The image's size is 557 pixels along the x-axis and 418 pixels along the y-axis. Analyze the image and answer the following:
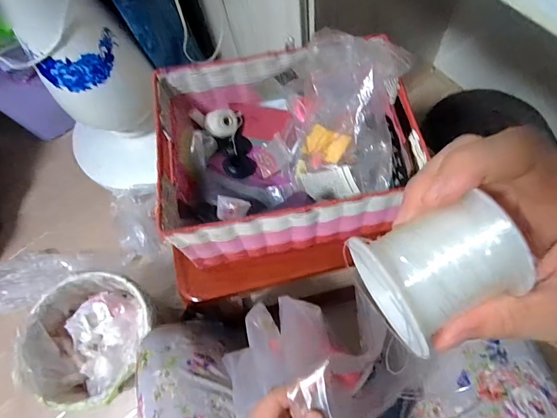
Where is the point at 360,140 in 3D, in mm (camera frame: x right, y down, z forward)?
(115, -95, 515)

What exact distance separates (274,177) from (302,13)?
0.311 meters

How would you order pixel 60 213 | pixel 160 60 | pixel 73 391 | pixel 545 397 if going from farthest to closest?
pixel 60 213, pixel 160 60, pixel 73 391, pixel 545 397

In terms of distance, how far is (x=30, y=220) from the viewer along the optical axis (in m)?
1.320

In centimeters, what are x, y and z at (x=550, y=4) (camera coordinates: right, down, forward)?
(25.2, -19.0, 32.7)

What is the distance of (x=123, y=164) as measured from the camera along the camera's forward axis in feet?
3.672

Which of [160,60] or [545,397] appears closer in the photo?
[545,397]

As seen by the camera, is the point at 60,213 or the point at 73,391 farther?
the point at 60,213

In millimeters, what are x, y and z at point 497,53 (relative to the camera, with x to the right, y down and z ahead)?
(678, -482, 1108)

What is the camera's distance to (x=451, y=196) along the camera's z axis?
0.400 ft

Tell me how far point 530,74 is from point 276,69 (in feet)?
2.969

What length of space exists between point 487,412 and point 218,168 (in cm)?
48.0

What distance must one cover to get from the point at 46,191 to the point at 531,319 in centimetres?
148.3

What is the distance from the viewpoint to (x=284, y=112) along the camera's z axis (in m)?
0.617

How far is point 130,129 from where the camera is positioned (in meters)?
1.105

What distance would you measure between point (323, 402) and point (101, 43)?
865mm

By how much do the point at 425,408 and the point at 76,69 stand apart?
2.999 feet

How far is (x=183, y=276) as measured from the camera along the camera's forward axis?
0.603m

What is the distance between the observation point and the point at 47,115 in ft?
4.175

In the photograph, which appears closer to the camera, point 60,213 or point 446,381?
point 446,381

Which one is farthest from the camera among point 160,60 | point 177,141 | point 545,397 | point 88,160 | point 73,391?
point 88,160

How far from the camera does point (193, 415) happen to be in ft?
1.459

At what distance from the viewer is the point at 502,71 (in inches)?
44.39
